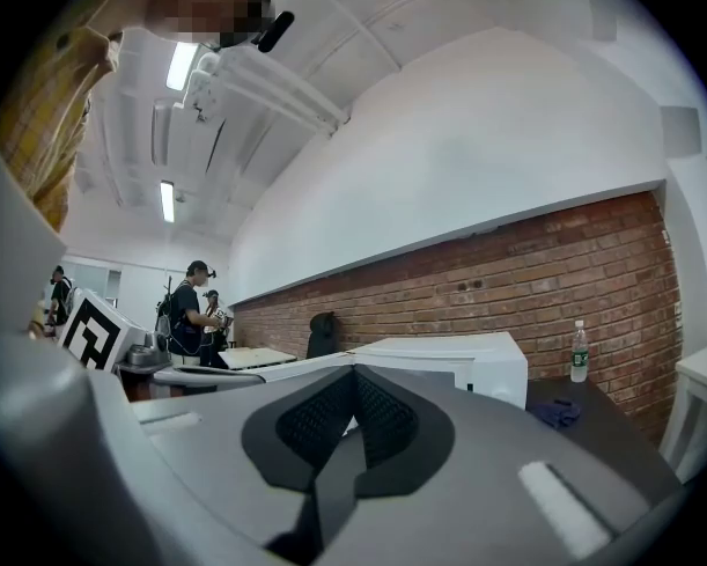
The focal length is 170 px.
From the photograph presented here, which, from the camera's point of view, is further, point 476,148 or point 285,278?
point 285,278

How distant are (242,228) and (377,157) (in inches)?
134.92

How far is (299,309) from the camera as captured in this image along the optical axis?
1.637 meters

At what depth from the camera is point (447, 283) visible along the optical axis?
0.783 meters

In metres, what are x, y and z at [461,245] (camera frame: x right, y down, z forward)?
(0.516, -0.177, 0.748)

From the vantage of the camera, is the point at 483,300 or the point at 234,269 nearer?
the point at 483,300

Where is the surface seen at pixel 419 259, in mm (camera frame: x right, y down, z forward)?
(351, -123, 889)

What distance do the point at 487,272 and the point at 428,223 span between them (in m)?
0.346

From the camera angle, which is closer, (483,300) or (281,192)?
(483,300)

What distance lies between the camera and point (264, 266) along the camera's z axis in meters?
2.027

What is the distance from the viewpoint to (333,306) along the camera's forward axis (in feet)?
4.295

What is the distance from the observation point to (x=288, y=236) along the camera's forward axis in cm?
164.5

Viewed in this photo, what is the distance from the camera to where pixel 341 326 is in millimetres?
1230

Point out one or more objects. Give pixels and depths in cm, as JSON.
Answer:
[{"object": "microwave", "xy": [450, 359], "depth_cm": 32.3}]

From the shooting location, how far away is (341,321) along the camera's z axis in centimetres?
123.6

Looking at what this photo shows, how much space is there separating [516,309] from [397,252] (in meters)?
0.620

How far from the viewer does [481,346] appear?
0.349m

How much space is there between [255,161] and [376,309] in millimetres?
2508
